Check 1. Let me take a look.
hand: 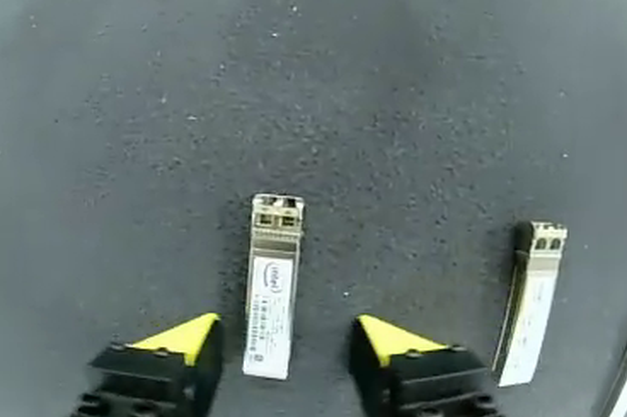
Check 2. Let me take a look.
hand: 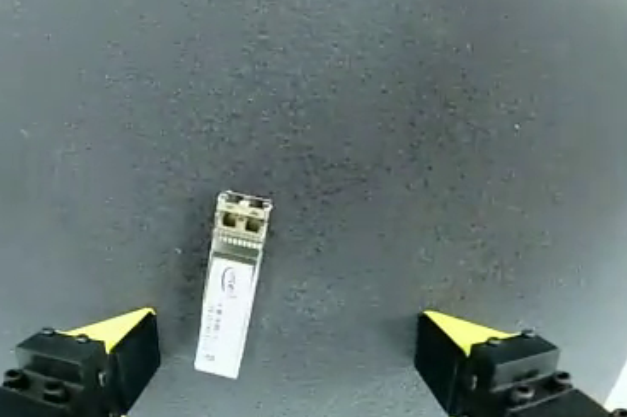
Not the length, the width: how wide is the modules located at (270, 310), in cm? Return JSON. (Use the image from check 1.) {"result_cm": 1.4}
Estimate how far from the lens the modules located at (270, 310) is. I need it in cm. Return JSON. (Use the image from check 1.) {"result_cm": 10.1}
